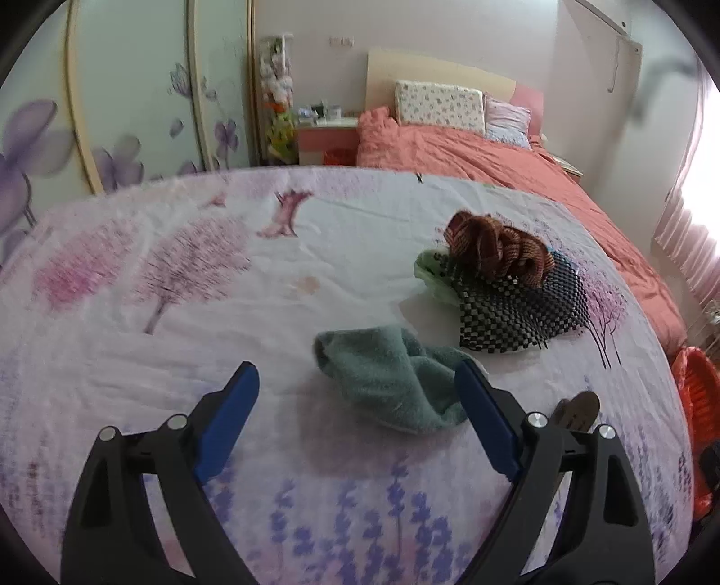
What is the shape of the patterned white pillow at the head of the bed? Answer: The patterned white pillow is roughly rectangular.
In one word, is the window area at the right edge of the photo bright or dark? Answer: Bright
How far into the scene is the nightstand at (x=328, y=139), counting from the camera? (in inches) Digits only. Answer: 64.4
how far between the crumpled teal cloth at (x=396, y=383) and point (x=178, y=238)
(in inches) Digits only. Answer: 10.0
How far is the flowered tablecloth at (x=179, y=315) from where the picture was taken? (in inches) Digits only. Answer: 6.8
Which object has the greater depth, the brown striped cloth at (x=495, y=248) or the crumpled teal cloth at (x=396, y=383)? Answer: brown striped cloth
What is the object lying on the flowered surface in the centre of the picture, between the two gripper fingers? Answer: It is a crumpled grey-green cloth.
